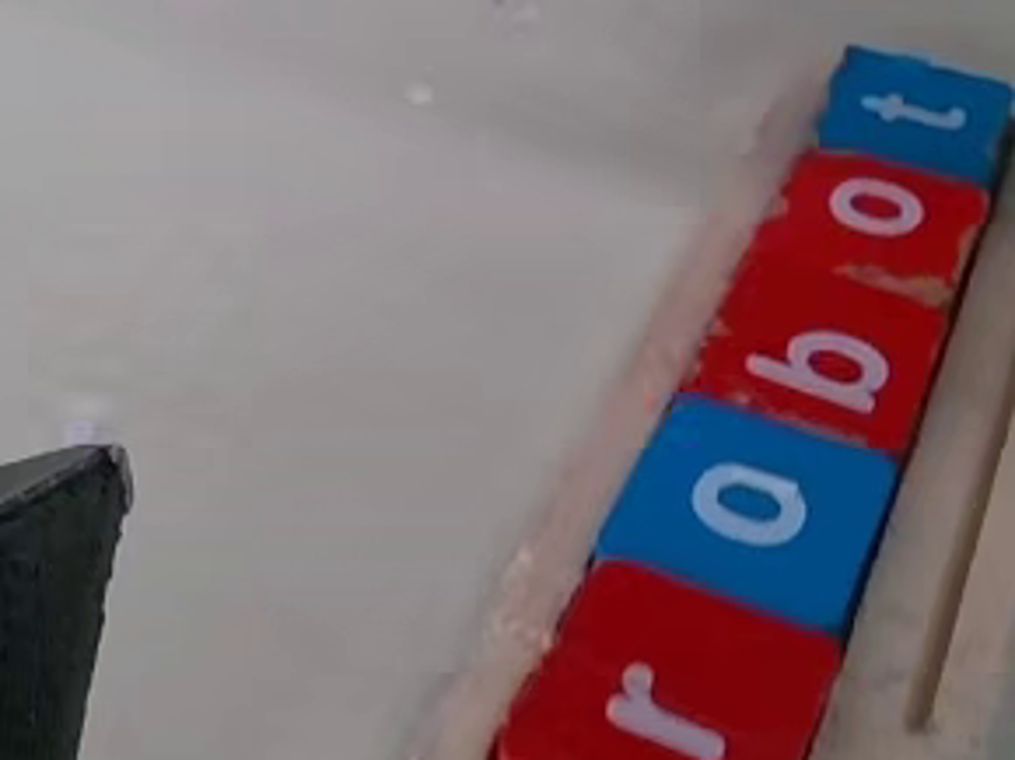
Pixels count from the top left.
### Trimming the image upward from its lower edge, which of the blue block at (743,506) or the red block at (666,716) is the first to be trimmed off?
the red block

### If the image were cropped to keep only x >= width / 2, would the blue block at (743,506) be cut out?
no

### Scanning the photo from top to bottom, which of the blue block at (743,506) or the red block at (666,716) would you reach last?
the red block

